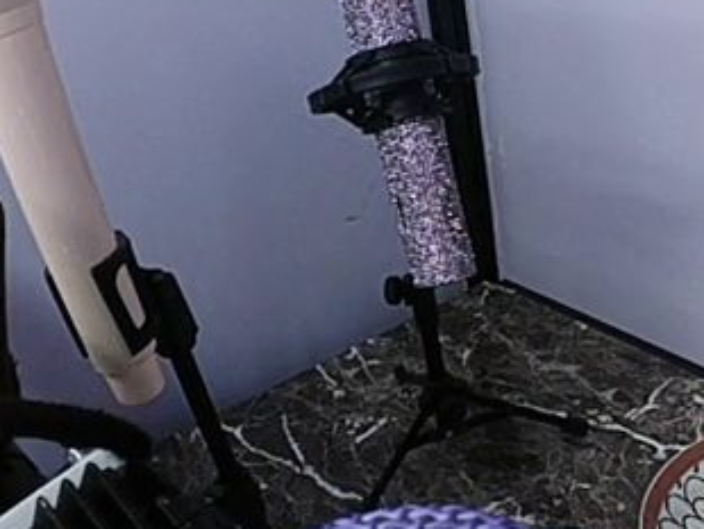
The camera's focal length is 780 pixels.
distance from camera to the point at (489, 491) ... 57.3cm
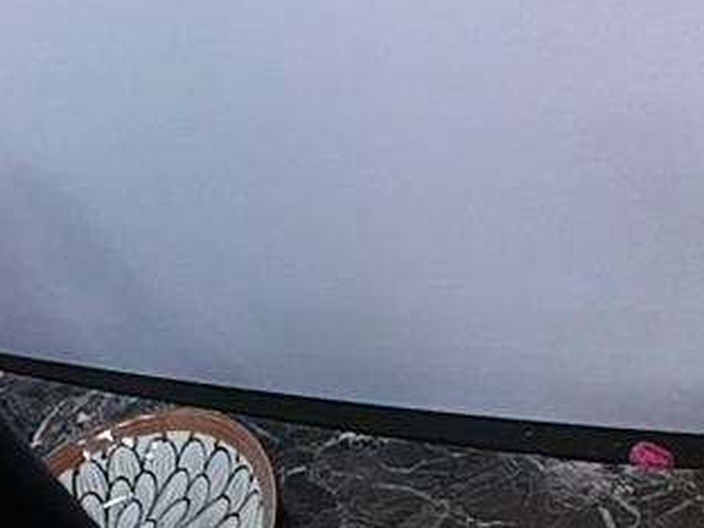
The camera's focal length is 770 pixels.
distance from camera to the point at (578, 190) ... 29.3cm
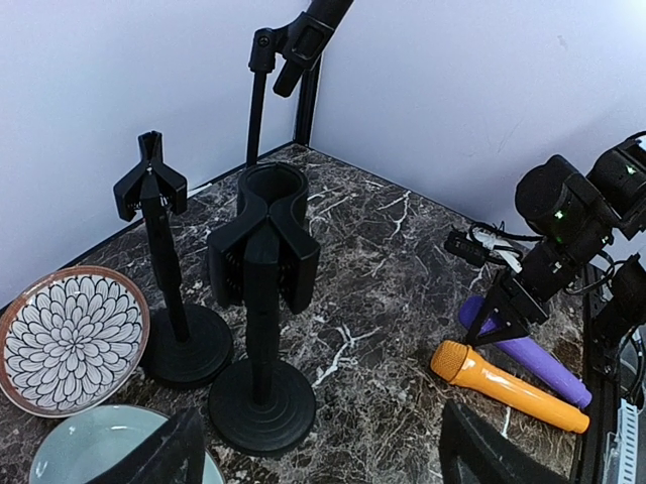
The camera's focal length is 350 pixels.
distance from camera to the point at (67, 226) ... 42.0cm
